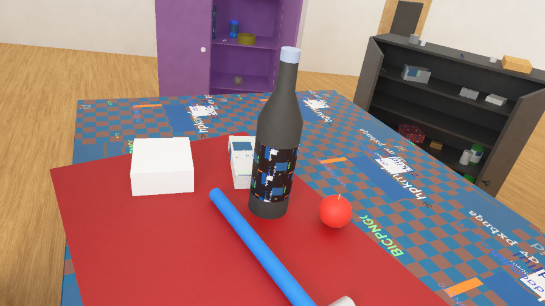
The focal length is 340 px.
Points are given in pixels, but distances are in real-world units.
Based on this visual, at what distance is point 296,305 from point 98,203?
15.30 inches

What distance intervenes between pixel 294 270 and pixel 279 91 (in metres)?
0.280

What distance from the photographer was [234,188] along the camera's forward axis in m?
0.694

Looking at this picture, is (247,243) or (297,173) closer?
(247,243)

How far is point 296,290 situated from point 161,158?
0.359 meters

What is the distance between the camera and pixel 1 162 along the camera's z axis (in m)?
1.722

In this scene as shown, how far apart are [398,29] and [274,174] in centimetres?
219.6

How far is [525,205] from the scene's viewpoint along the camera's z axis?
1.977m

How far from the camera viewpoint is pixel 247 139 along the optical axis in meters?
0.808

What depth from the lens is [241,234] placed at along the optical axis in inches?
22.14

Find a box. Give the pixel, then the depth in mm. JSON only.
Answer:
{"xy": [162, 166], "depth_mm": 638}

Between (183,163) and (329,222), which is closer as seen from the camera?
(329,222)

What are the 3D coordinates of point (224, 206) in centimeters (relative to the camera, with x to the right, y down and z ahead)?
(-8.6, 9.5, 60.8)

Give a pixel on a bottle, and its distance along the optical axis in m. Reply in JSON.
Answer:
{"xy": [277, 142], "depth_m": 0.546}

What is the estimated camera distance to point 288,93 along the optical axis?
527 millimetres

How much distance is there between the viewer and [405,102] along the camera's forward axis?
2129mm

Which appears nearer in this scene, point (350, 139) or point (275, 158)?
point (275, 158)

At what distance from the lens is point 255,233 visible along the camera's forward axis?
558 millimetres

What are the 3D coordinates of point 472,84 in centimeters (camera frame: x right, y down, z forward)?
(111.8, -38.2, 190.6)
